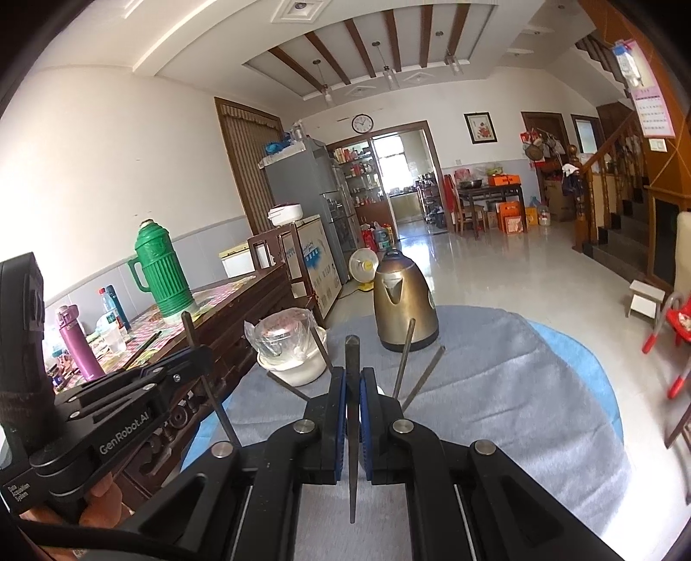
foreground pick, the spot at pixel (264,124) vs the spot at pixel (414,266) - the spot at pixel (414,266)
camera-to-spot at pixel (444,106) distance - 10.7 feet
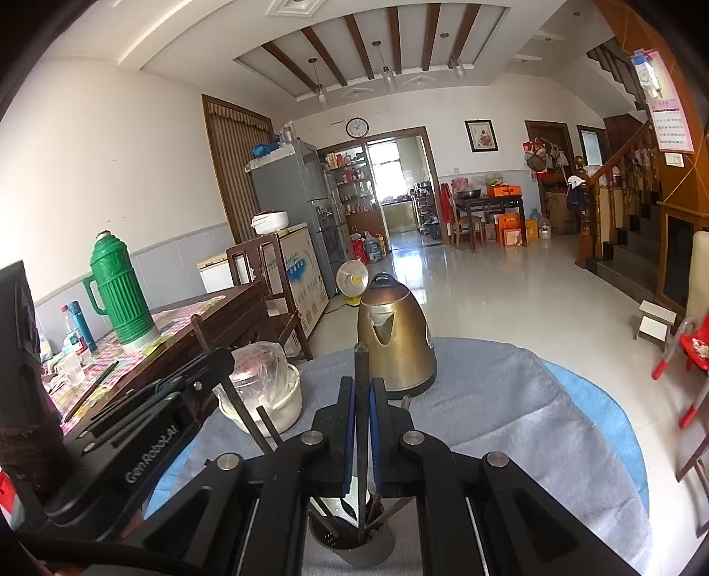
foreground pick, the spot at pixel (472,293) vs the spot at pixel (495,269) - the spot at pixel (472,293)
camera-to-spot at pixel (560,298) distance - 5.9 feet
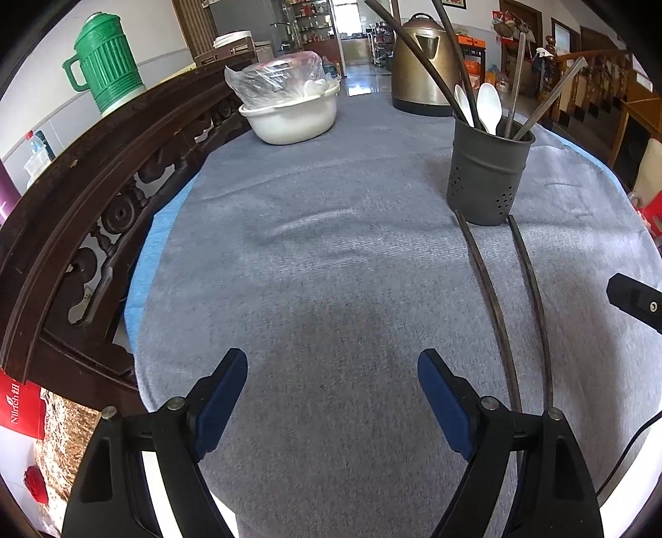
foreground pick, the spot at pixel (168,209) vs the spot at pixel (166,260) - the spot at pixel (166,260)
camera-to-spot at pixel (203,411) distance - 0.2 feet
